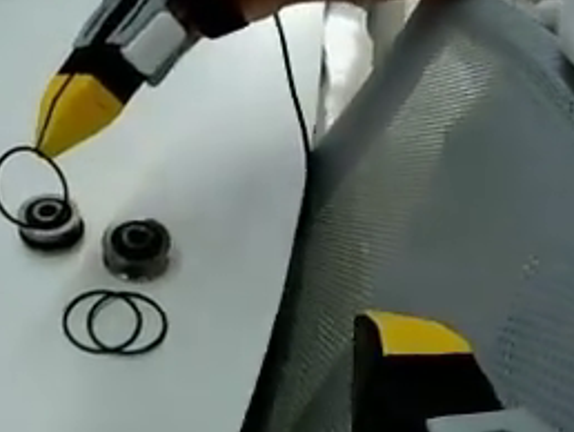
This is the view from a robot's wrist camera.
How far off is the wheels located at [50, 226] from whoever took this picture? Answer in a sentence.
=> Measured from the camera, the wheels located at [50, 226] is 26.6 centimeters away.
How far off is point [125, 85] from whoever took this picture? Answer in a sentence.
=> Measured from the camera, point [125, 85] is 22.3 centimeters away.
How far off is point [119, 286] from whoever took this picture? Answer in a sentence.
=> Measured from the camera, point [119, 286] is 27.0 centimeters away.
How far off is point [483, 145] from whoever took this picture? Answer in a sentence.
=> Measured from the camera, point [483, 145] is 26.0 centimeters away.
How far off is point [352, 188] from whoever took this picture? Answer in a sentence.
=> Measured from the camera, point [352, 188] is 36.5 centimeters away.
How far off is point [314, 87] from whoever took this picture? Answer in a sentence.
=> Measured from the camera, point [314, 87] is 50.8 centimeters away.
